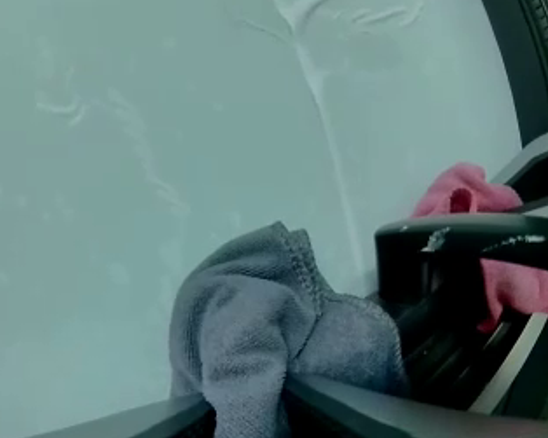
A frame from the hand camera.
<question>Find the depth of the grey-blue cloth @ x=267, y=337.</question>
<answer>Depth: 9.6 cm.</answer>
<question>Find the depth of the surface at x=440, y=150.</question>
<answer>Depth: 21.1 cm.</answer>
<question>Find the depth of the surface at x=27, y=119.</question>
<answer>Depth: 8.5 cm.</answer>
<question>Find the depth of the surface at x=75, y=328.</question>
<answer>Depth: 9.8 cm.</answer>
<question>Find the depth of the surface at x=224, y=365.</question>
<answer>Depth: 8.8 cm.</answer>
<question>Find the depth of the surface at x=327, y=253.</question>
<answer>Depth: 16.0 cm.</answer>
